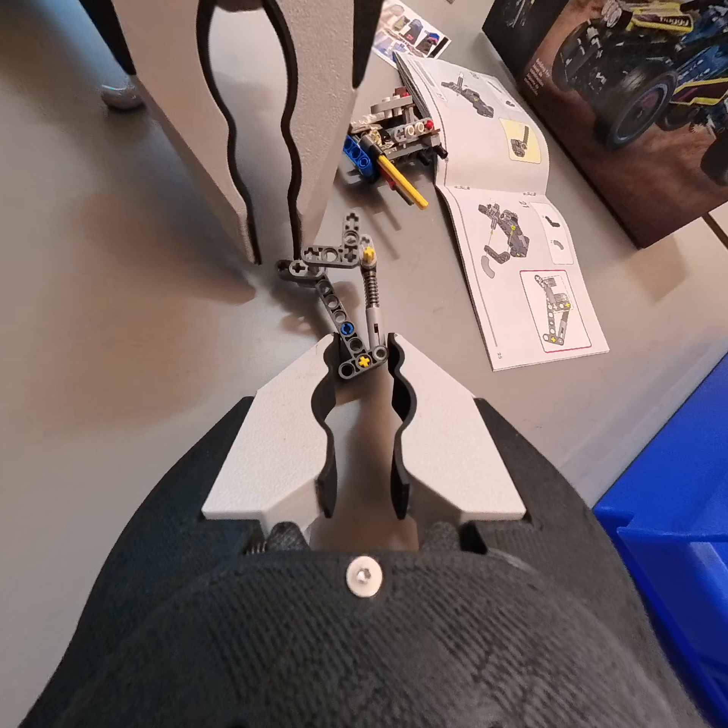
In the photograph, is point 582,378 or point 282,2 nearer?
point 282,2

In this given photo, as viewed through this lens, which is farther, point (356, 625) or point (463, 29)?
point (463, 29)

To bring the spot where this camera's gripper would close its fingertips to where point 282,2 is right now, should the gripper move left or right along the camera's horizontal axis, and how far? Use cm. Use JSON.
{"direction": "left", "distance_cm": 2.3}

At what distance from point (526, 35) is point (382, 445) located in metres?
0.364

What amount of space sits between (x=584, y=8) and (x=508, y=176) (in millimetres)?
133

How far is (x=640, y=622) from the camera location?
48 mm

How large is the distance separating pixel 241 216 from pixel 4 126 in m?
0.130

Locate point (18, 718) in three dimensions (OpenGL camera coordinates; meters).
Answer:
(-0.103, -0.106, -0.091)

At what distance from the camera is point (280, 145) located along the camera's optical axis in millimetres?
184

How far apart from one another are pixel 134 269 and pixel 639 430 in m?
0.307

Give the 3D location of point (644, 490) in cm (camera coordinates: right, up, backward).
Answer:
(14.8, -6.6, -16.1)

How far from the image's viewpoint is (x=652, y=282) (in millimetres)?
257

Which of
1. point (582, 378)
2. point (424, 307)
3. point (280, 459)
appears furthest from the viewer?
point (582, 378)

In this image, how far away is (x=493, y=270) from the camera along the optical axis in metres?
0.203

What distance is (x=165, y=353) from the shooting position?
0.435 feet

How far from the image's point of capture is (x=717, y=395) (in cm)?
20.4

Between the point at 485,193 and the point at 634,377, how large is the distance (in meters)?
0.169

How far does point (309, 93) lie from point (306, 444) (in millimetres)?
111

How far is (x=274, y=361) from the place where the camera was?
146 mm

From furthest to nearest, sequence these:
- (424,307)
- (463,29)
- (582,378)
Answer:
(463,29) → (582,378) → (424,307)

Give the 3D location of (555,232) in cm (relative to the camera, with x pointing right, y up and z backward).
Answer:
(14.3, 9.8, -22.9)

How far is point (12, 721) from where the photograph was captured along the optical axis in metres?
0.091

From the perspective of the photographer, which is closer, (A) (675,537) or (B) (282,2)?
(B) (282,2)

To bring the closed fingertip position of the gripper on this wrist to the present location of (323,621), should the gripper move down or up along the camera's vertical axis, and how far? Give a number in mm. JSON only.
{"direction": "down", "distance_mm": 52}

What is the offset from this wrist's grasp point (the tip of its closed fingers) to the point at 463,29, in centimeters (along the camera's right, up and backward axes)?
(9.3, 29.9, -13.4)

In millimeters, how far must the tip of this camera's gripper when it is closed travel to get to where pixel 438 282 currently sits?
70

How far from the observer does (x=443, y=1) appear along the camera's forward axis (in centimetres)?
29.1
